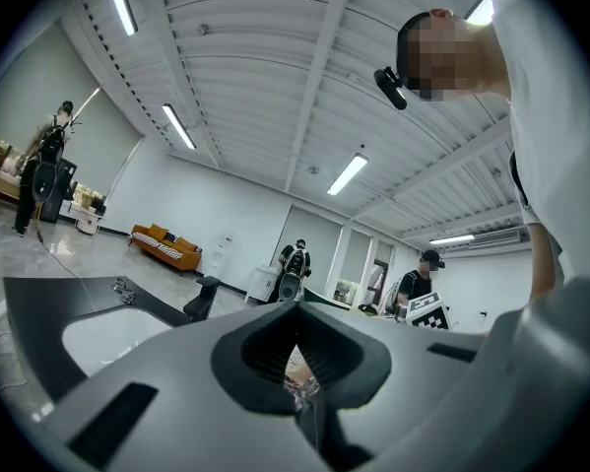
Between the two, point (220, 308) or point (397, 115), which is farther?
point (220, 308)

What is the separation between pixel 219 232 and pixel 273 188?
5.829 feet

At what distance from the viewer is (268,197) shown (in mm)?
3756

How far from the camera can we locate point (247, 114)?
1.851m

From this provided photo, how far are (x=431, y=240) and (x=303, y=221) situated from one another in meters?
3.513

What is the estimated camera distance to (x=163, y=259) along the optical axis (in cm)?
253.2

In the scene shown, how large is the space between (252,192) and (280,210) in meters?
0.860

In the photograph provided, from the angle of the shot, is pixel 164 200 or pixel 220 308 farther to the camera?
pixel 164 200

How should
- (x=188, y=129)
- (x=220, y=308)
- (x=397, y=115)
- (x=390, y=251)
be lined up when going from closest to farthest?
(x=397, y=115) < (x=220, y=308) < (x=188, y=129) < (x=390, y=251)

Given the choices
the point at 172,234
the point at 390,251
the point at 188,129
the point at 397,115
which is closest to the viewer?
the point at 397,115

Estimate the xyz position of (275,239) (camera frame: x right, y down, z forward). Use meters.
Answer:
(-0.487, 0.098, 3.640)

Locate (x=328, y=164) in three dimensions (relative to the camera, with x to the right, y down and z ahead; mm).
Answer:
(602, -1294, 2474)

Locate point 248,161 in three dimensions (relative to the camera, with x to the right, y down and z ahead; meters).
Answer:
(-1.073, -1.733, 3.134)

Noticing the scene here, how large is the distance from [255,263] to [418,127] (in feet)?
12.496

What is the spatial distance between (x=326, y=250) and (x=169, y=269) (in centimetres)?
376.0

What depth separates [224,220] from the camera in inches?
136.40

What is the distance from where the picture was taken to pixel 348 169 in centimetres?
197.0

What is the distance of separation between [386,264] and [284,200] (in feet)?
11.924

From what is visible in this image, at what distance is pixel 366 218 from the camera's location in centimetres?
386.5

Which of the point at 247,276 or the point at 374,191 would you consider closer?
the point at 374,191

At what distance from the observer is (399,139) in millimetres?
1476

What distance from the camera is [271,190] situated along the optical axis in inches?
149.50

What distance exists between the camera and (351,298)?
12.598 ft
